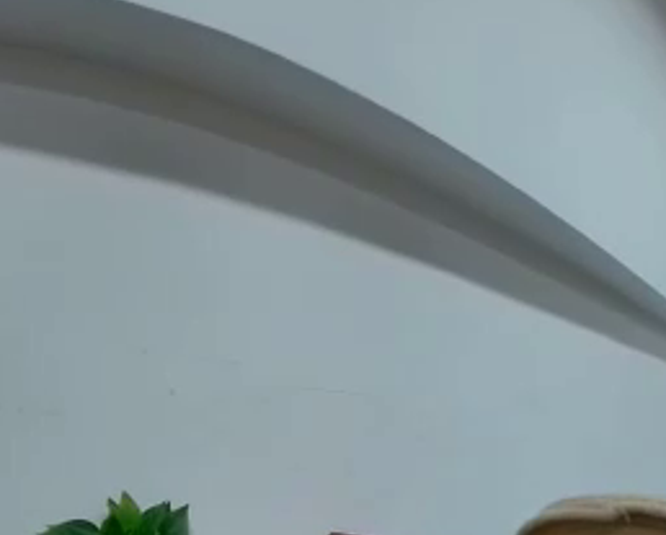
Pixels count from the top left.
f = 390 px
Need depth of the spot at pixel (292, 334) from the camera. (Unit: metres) Roughly 0.705 metres
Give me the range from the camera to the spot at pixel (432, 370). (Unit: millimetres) Roughly 792 millimetres
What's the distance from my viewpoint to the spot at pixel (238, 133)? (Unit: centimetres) Roughly 72.8 centimetres
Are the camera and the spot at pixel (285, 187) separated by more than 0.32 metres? Yes
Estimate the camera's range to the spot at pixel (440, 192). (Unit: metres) Roughly 0.857 metres
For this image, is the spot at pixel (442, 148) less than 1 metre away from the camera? Yes
